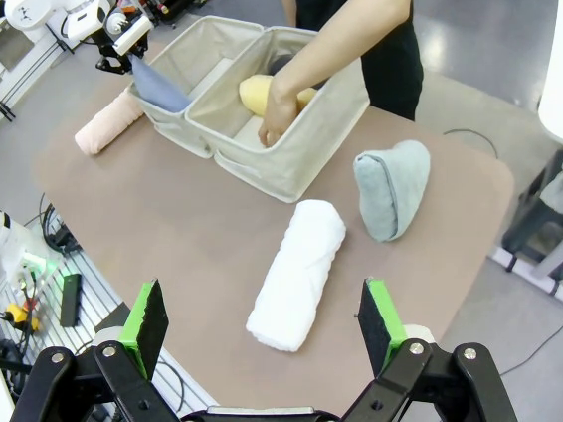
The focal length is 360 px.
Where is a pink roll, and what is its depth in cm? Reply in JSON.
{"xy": [113, 118], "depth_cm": 86.9}
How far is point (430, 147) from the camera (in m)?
0.591
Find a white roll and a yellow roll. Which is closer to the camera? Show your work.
White roll: at (281, 316), depth ≈ 46.3 cm
Yellow roll: at (253, 89), depth ≈ 70.7 cm
Compare the depths: 46.3 < 70.7
Closer to the camera: white roll
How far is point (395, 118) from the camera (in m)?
0.648
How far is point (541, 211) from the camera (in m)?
0.949
